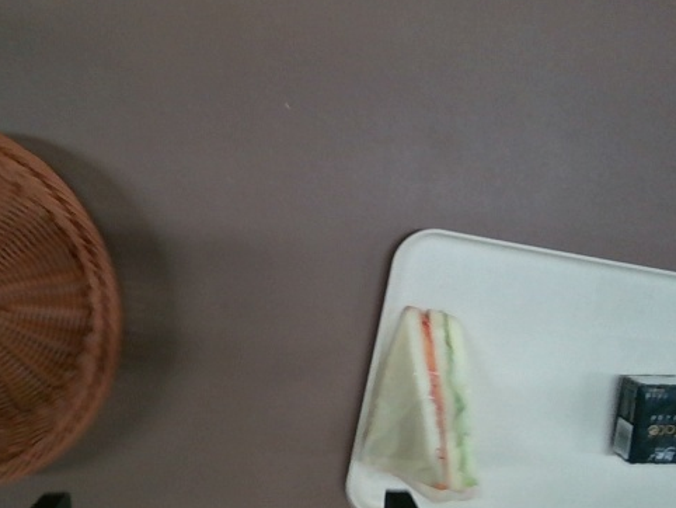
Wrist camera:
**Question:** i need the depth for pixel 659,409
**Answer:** Roughly 17.9 inches from the viewpoint.

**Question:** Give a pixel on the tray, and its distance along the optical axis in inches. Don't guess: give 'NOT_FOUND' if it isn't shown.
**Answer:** 554,316, 19.0 inches

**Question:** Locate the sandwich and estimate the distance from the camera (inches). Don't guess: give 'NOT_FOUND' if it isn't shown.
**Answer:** 427,406, 18.0 inches

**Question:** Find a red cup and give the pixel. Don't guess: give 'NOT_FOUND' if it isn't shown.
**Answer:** NOT_FOUND

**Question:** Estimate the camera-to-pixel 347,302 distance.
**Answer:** Depth: 18.4 inches.

